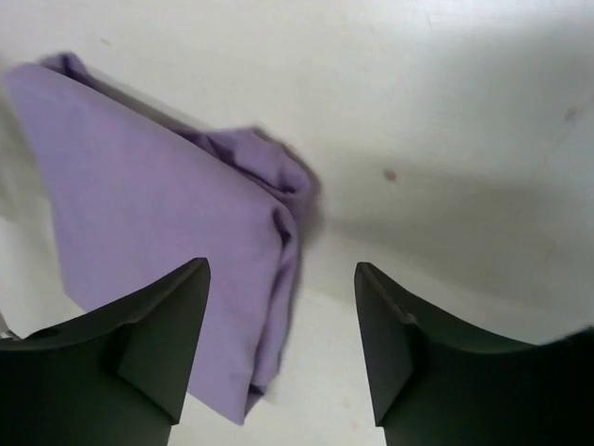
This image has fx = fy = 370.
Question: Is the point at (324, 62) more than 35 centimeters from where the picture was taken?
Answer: no

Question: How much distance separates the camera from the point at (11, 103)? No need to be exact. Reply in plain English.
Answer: 35 centimeters.

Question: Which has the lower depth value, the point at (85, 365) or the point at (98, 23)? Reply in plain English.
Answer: The point at (85, 365) sits closer.

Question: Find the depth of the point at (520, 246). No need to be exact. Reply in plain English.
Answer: The point at (520, 246) sits about 16 centimeters away.

